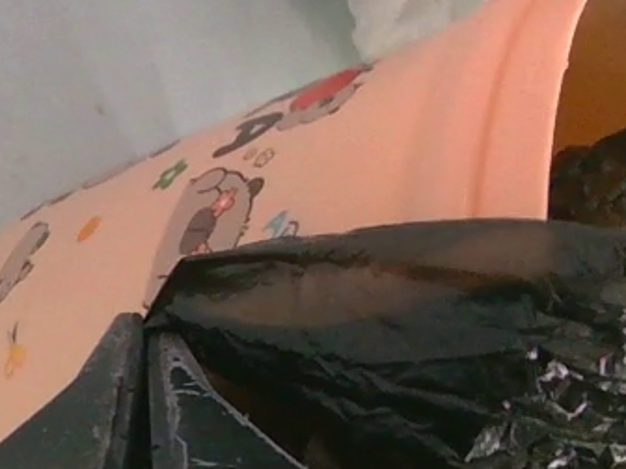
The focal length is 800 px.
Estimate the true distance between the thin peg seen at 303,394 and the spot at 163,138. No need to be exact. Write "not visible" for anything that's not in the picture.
not visible
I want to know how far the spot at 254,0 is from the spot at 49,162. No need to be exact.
19 centimeters
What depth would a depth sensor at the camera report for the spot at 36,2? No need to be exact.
35 centimeters
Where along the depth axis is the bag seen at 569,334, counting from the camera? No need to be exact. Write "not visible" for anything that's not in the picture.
13 centimeters
